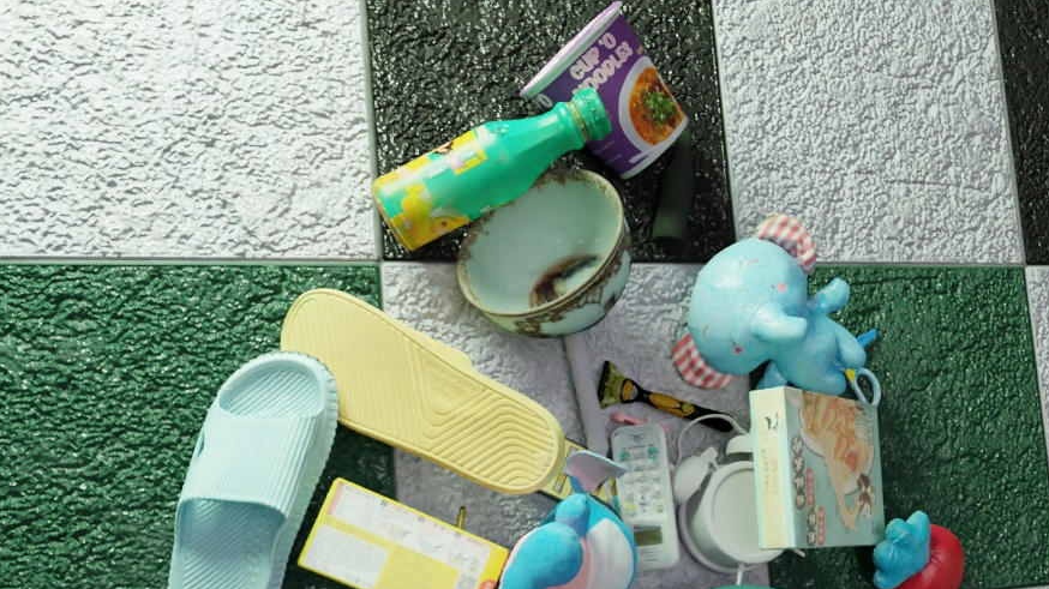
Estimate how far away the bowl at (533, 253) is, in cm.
97.7
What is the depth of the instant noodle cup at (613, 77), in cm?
101.6
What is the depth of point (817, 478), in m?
1.01
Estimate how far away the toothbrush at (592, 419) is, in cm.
101.1
